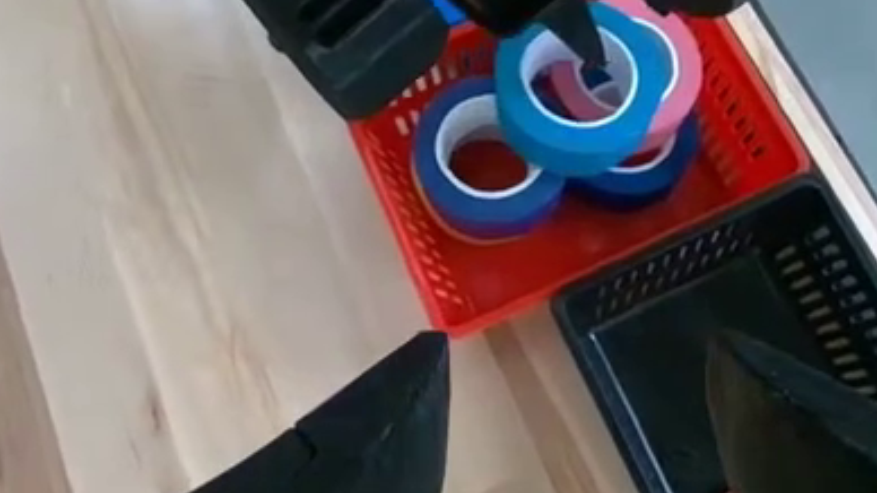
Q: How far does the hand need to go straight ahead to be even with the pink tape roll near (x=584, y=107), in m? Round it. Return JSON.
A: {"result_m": 0.18}
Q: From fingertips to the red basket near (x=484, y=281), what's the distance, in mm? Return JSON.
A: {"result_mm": 210}
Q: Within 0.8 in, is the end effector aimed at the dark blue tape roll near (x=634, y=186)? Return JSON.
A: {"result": false}
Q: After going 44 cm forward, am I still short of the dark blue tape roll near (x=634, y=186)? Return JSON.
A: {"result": false}
